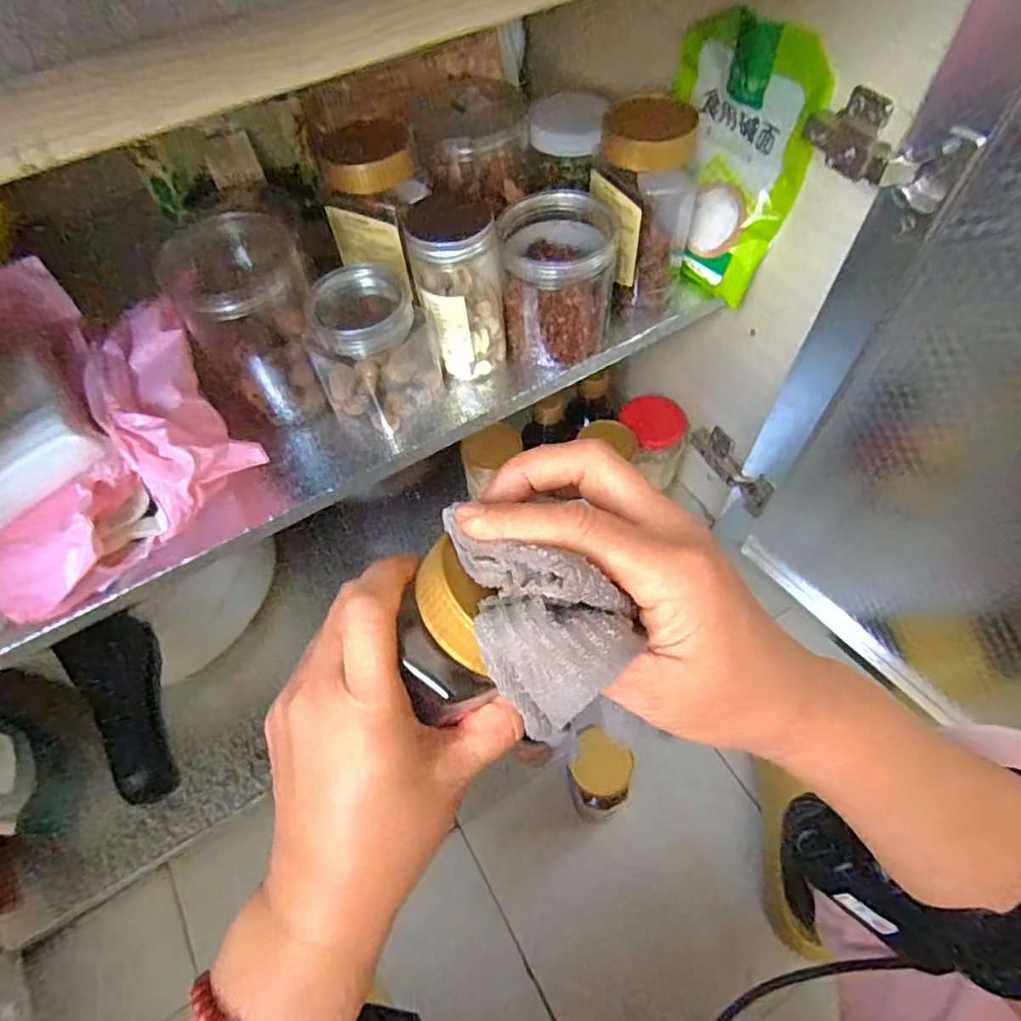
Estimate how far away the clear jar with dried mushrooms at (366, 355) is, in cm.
43.3
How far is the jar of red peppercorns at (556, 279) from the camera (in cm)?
46.3
